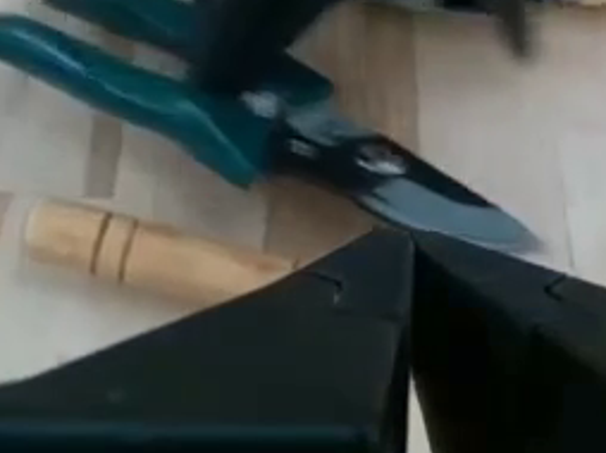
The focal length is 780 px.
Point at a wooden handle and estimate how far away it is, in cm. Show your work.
Location: (134, 253)
Endpoints: (149, 288), (165, 226)
Apparent size = sqrt((165 - 149)^2 + (288 - 226)^2) = 64 px
Physical size: about 1.6 cm
Distance from the camera = focal length * physical size / apparent size = 780 * 1.6 / 64 = 19.5 cm
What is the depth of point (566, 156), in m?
0.24
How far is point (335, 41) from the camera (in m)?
0.25
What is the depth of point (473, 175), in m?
0.24
